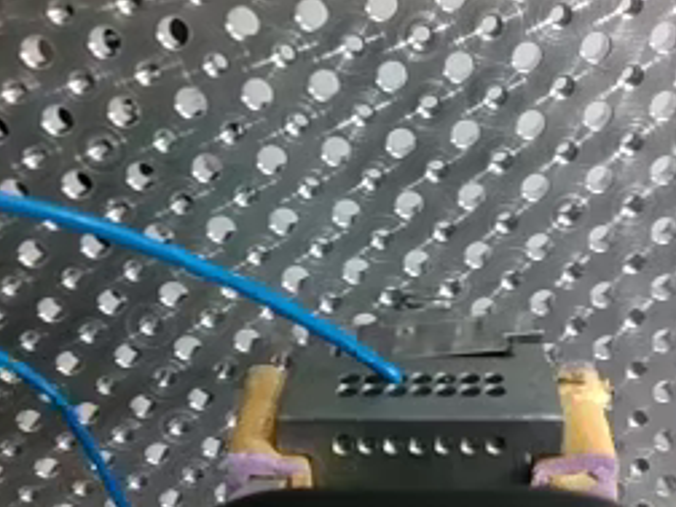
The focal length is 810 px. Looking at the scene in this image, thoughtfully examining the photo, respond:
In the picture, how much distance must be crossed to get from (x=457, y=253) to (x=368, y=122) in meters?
0.052

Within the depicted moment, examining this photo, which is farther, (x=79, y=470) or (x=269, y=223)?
(x=79, y=470)

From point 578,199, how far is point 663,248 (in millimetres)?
35

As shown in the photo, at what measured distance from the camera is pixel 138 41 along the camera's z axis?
0.813ft

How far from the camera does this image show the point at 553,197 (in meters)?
0.257

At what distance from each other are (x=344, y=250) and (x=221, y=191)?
4.4 centimetres

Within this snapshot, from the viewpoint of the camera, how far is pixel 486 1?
0.237 meters

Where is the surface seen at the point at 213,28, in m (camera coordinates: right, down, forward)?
(-0.036, -0.066, 0.245)

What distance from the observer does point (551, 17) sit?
0.781 feet

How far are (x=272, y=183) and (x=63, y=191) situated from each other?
2.54 inches

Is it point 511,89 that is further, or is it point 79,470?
point 79,470

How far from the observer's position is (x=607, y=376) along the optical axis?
27.9 cm

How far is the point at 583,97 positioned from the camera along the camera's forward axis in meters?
0.246

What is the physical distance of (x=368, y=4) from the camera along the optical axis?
239mm

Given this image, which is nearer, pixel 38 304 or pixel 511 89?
pixel 511 89

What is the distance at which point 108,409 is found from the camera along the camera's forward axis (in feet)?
0.928

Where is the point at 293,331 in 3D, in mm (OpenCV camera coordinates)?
(-15, 26, 271)
